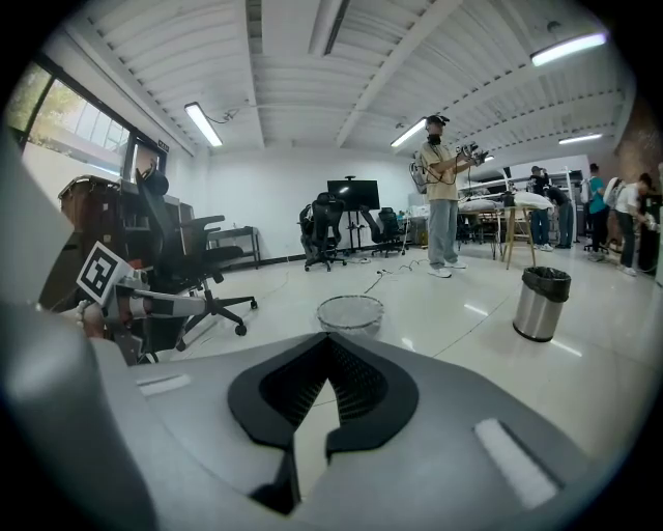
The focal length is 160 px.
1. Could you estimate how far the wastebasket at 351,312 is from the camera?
58.7 centimeters.
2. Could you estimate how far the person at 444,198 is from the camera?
129.1 centimeters.
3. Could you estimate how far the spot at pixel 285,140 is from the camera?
315.6 centimeters.
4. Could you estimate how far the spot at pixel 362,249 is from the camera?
380.3 centimeters.
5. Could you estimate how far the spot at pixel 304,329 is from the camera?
86.8 centimeters.
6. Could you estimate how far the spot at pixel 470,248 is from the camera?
269.6 centimeters.
